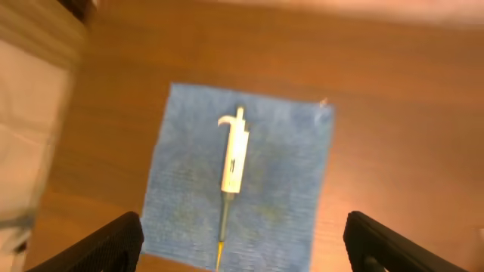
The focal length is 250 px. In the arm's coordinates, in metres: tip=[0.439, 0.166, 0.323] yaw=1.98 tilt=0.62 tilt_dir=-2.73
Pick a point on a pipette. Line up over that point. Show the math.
Pipette: at (234, 154)
Spot straight below the gripper: (249, 187)
Error right in the image ≈ -0.027 m
Error up in the image ≈ 0.053 m
Image right, in the arm's axes = (cos(yaw), sin(yaw)) = (cos(1.98), sin(1.98)) = (-0.398, 0.917)
Image up, in the arm's axes = (-sin(yaw), cos(yaw)) = (-0.917, -0.398)
Move = error right * image right + error up * image up = -0.027 * (-0.398, 0.917) + 0.053 * (-0.917, -0.398) = (-0.038, -0.046) m
Goal = tip + move = (0.439, 0.166) + (-0.038, -0.046) = (0.401, 0.120) m
Length of the move = sqrt((-0.038)^2 + (-0.046)^2) = 0.060 m
Already lined up (within 0.02 m)? 0.060 >= 0.02, so no
